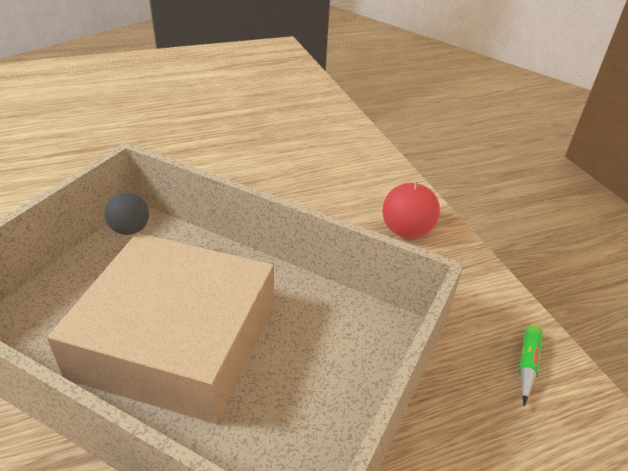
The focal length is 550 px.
### What's the distance between the marker at pixel (530, 359) and the ball at pixel (126, 213)? Use centimetres. Leave out the unit.
37.7

### For this image, determine the depth of the box at pixel (167, 326). Use centimetres. Leave out the unit.
42.8

### Can you tell how far the marker at pixel (530, 359) is from the camera? Use centimetres. Leave out the unit.
47.1

